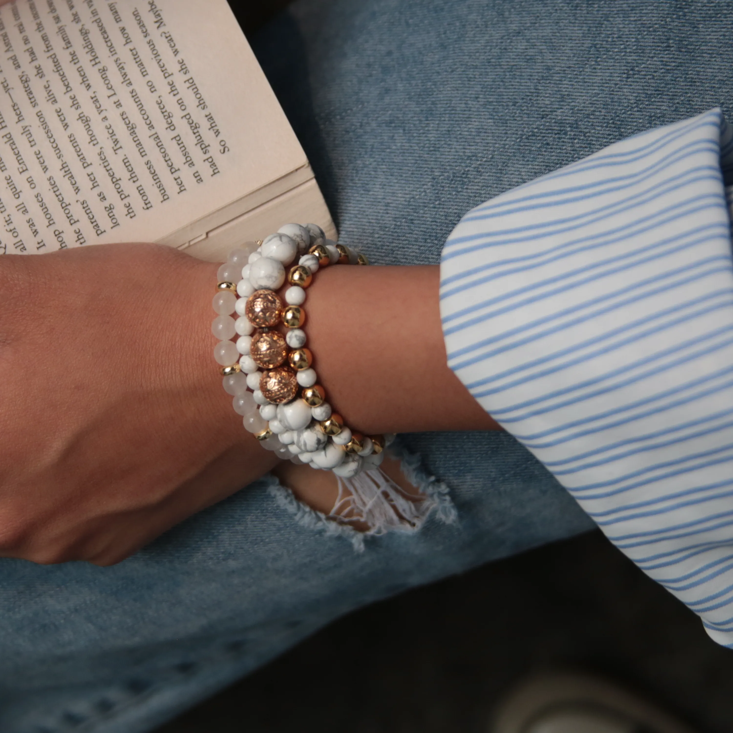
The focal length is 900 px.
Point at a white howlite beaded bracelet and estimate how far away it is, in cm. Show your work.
Position in the image: (286, 358)
Edge pixels: (258, 243), (315, 467)
Apparent span = √((315 - 258)² + (467 - 243)²) = 231 px
Real span ≈ 7.5 cm
Distance from the camera = focal length · real span / apparent span = 900 · 7.5 / 231 = 29.2 cm
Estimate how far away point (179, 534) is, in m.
0.35
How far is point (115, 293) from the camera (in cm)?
31.1
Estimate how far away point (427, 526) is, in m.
0.36
